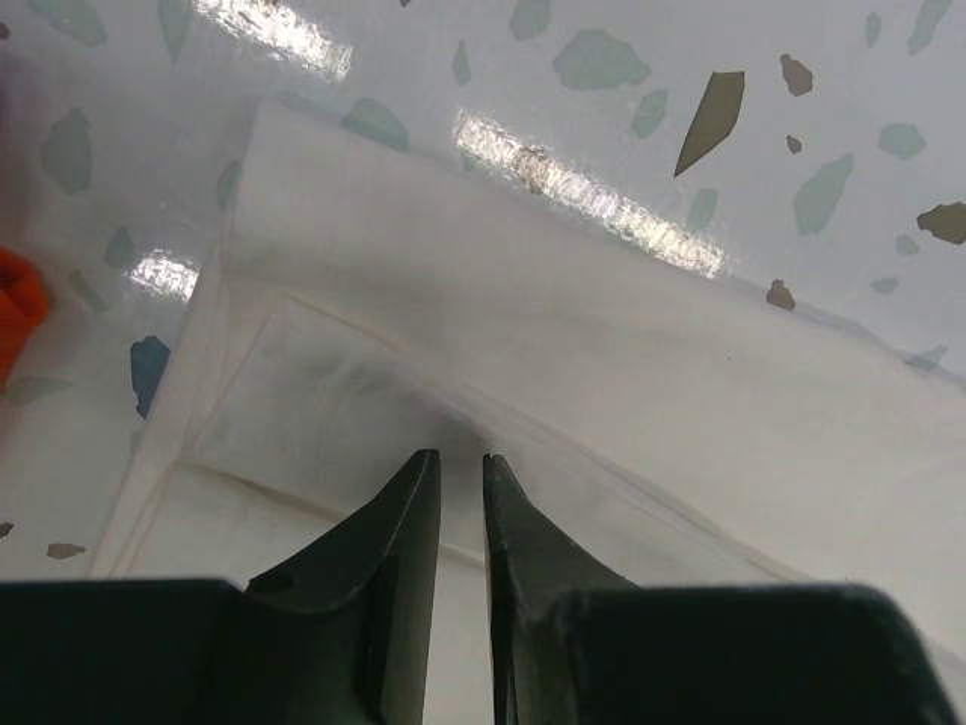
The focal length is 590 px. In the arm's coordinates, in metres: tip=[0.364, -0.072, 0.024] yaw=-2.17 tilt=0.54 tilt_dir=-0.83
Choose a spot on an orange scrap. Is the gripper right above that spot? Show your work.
Orange scrap: at (12, 310)
Spot straight below the gripper: (456, 447)
Gap right in the image ≈ -0.090 m
Gap up in the image ≈ 0.043 m
Image right, in the arm's axes = (cos(yaw), sin(yaw)) = (cos(-2.17), sin(-2.17)) = (-0.564, -0.826)
Image up, in the arm's axes = (-sin(yaw), cos(yaw)) = (0.826, -0.564)
Move = gap right × image right + gap up × image up = -0.090 × (-0.564, -0.826) + 0.043 × (0.826, -0.564) = (0.086, 0.050) m
Target = tip + move = (0.364, -0.072) + (0.086, 0.050) = (0.450, -0.022) m
Distance to move = √(0.086² + 0.050²) = 0.099 m
Lined up (within 0.02 m)? 0.099 ≥ 0.02, so no
